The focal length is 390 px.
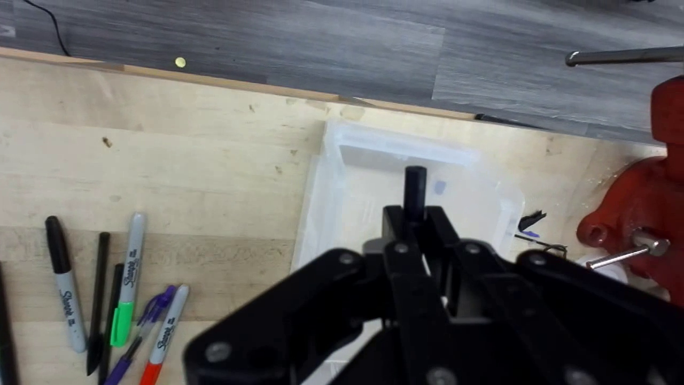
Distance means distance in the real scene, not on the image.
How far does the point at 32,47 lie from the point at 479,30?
53.77 inches

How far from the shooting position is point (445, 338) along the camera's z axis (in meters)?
0.080

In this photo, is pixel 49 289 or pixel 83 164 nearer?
pixel 83 164

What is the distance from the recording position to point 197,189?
1.163 feet

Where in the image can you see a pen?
(415, 184)

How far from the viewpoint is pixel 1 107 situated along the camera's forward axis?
304 mm

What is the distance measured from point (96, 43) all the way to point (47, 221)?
3.350ft

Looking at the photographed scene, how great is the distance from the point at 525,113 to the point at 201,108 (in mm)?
1423

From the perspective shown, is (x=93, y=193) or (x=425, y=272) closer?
(x=425, y=272)

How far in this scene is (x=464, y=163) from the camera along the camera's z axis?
0.331 meters

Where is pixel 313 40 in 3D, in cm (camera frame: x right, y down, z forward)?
(-9.7, -48.7, 124.5)

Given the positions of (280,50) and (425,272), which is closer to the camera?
(425,272)

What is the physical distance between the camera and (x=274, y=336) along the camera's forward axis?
0.293 ft

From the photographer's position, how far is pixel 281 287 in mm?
107

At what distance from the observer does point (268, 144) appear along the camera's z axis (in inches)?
14.00

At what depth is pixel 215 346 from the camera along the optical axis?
8.5 centimetres

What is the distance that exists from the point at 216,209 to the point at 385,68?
108.3 centimetres

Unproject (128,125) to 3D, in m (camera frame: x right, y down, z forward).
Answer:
(-0.180, -0.057, 0.327)

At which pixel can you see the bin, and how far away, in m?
[369, 184], 0.386 m
